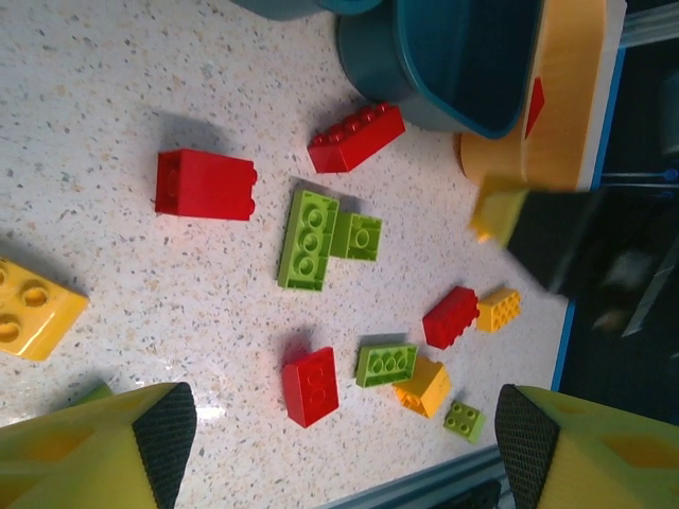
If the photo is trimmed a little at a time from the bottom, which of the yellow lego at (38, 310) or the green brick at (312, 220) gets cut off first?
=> The yellow lego
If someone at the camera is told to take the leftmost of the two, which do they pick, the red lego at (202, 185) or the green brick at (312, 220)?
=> The red lego
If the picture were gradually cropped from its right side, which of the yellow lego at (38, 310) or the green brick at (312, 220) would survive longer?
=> The yellow lego
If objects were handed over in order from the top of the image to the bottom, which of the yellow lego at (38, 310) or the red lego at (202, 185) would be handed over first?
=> The red lego
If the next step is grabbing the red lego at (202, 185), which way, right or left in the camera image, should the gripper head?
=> Left
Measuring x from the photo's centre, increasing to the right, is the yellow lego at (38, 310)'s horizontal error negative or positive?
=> Negative
